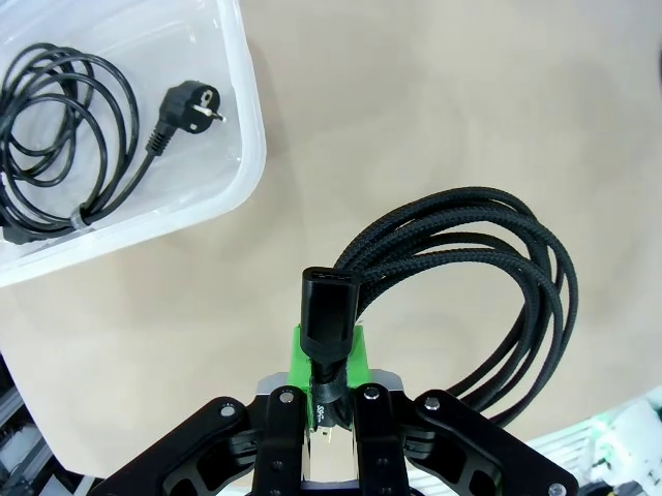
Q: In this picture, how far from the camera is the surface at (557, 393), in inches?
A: 14.3
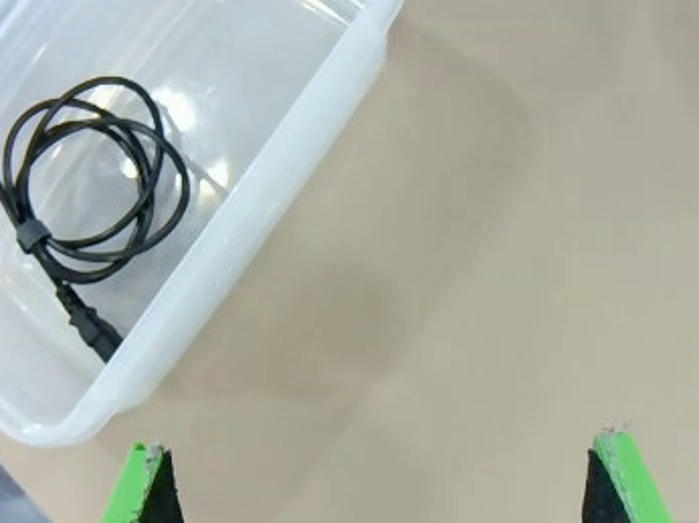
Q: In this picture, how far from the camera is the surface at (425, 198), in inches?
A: 17.7
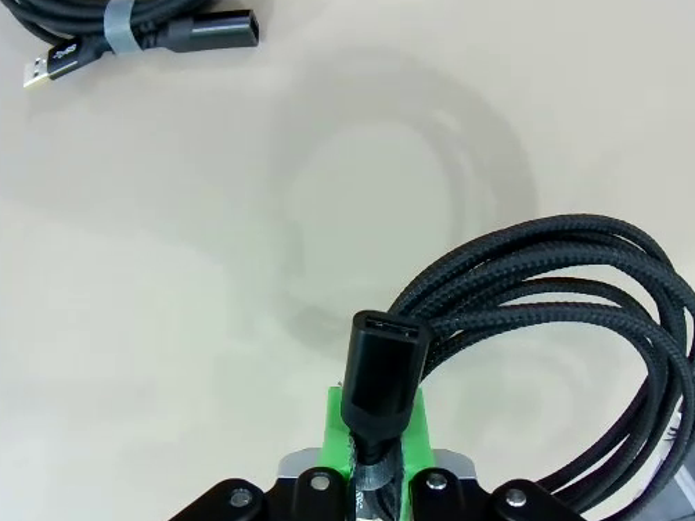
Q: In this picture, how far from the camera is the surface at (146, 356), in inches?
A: 8.7
